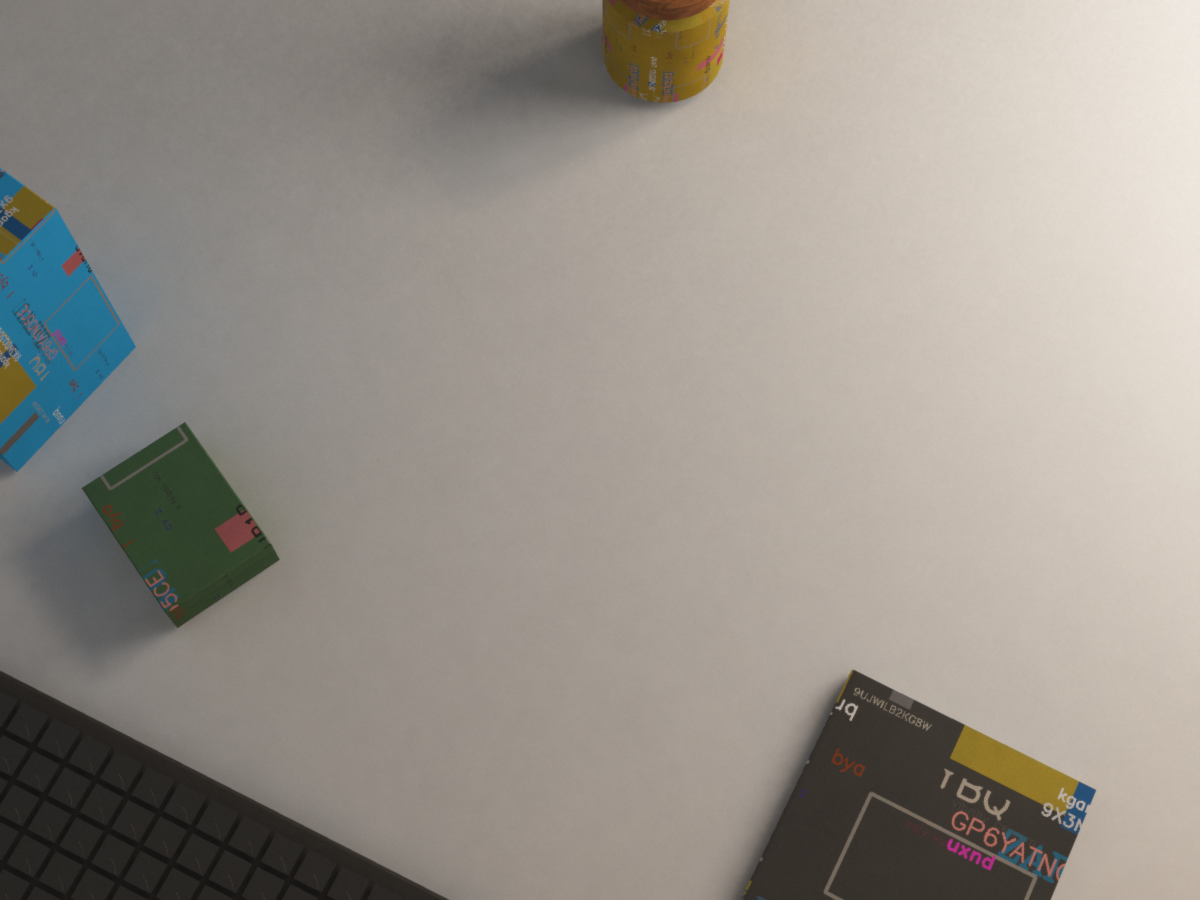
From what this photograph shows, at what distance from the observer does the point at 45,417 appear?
96.3cm

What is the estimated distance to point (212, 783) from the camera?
0.89 m

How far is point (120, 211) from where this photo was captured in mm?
1035

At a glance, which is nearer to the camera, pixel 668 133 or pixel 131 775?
pixel 131 775

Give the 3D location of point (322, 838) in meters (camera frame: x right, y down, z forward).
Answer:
(-0.140, 0.197, 0.884)

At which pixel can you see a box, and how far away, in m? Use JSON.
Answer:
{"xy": [181, 524], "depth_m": 0.931}

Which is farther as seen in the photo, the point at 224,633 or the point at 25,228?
the point at 224,633

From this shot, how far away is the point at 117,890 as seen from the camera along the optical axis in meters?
0.87

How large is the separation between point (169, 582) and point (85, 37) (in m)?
0.38

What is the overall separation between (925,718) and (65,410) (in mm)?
500

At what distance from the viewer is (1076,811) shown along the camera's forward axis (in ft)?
2.92

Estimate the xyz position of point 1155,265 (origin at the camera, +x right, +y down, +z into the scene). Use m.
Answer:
(0.325, -0.108, 1.021)

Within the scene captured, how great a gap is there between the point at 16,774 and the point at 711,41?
21.96 inches

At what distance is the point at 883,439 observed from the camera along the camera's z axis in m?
0.98

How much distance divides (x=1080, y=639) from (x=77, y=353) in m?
0.56

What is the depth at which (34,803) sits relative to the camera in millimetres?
887

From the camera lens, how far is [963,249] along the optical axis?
1025 mm

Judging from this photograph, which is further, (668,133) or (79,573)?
(668,133)
